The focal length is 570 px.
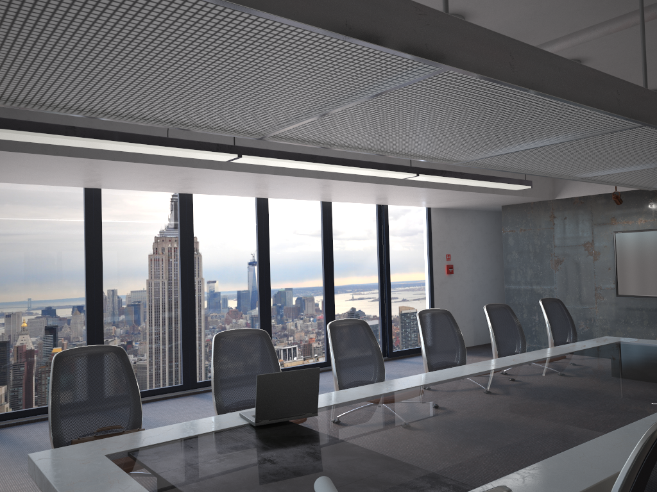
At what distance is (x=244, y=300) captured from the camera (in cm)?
781

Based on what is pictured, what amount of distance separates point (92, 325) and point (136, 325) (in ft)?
1.71

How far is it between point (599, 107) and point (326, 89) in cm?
136

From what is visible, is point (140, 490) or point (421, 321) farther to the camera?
point (421, 321)

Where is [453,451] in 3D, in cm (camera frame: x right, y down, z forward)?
(56, 91, 252)

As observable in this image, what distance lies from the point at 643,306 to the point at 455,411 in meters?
6.16

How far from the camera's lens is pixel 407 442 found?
2667mm

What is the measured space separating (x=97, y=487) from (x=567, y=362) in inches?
146

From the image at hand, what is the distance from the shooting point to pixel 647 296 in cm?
790

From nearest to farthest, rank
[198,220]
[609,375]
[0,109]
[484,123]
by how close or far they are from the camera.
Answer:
[484,123], [609,375], [0,109], [198,220]

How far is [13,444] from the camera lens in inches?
210

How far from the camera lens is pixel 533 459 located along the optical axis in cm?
239

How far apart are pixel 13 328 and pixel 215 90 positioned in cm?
500

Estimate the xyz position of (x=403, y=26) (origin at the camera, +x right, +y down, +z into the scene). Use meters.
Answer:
(0.25, -0.74, 1.91)

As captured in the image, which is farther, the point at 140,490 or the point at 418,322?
the point at 418,322

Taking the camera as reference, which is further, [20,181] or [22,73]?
[20,181]

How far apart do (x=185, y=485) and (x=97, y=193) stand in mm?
5178

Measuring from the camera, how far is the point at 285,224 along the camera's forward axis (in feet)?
27.2

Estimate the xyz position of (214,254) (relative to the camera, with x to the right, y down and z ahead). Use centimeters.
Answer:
(-152, 12, 757)

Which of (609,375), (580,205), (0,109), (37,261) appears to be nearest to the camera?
(609,375)

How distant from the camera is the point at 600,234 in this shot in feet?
28.1

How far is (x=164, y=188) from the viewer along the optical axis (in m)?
6.59

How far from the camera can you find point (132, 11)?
5.22 feet
